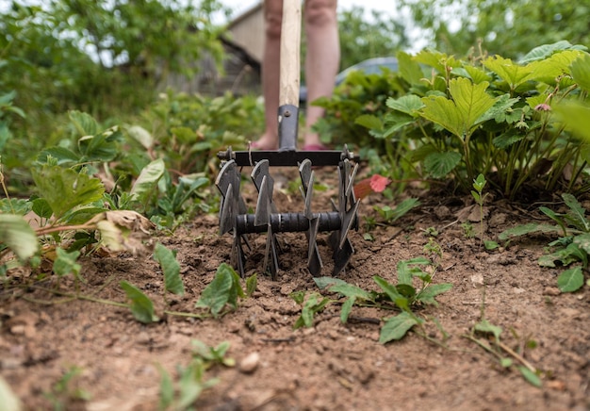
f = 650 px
For a two-finger grasp, how wide is the rotary cultivator head seen at [286, 220]?
1. 8.9 cm 2. 17.9 cm 3. 4.4 cm 4. 35.9 cm
2

Measure the metal tine seen at [266, 213] for me, longest side.
1. 70.8 cm 2. 7.2 cm 3. 15.4 cm 4. 33.0 cm
3

Teleop here, how wide is the tool shaft seen at [288, 222] so I can set the jaws?
2.5 cm

the green leaf seen at [459, 106] how wide
1. 4.3 cm 2. 6.4 cm 3. 9.5 cm 4. 14.0 cm
3

I'd like the distance from the camera to the green leaf seen at [459, 106].
1. 82.8 cm 2. 136.5 cm 3. 225.0 cm 4. 370.9 cm
1

How far are the green leaf seen at [459, 106] and the metal tine seen at [266, 213] from each other?
1. 28.1 cm 2. 44.9 cm
1

